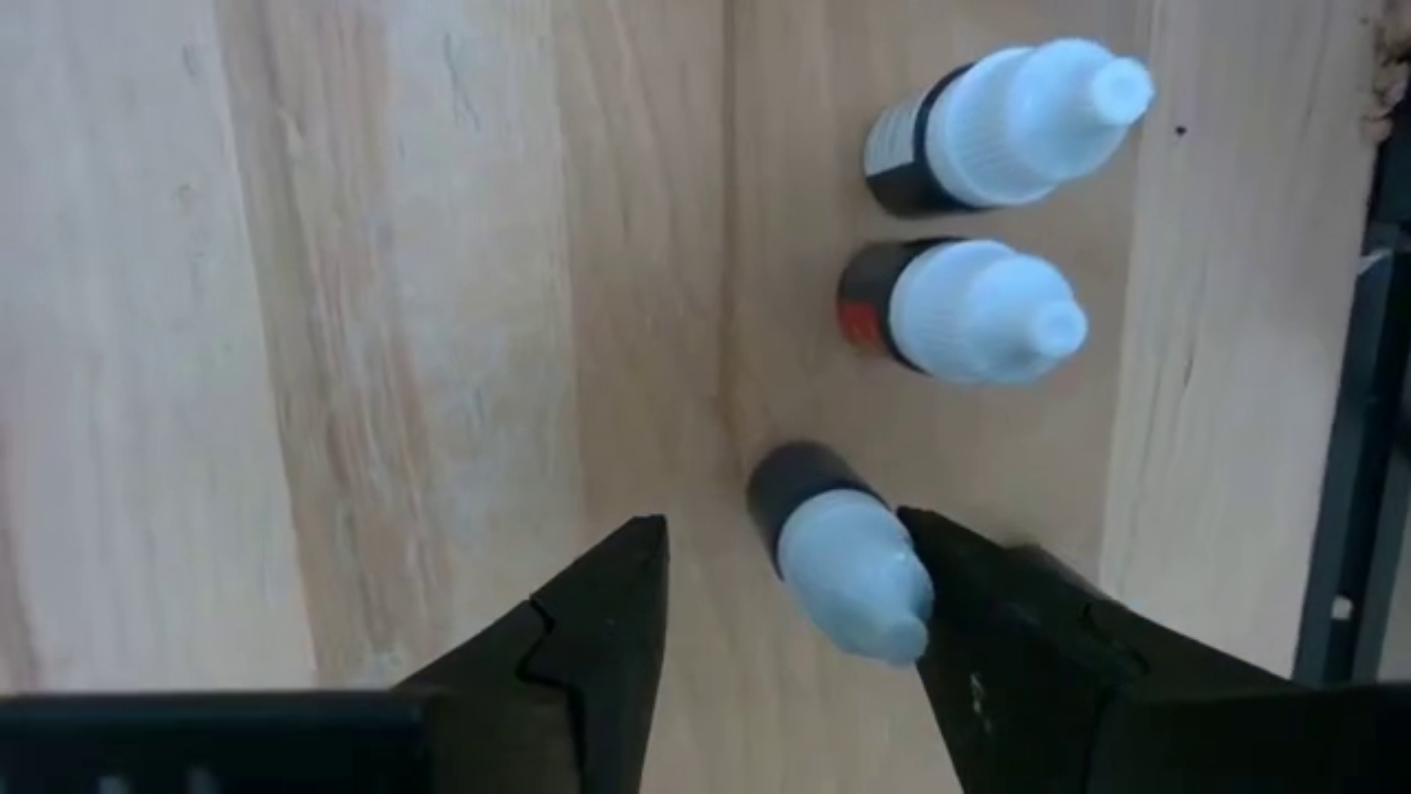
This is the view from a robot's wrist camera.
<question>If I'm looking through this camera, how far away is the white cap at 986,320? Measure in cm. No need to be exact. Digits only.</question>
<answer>8</answer>
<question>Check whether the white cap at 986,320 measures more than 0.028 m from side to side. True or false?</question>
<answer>false</answer>
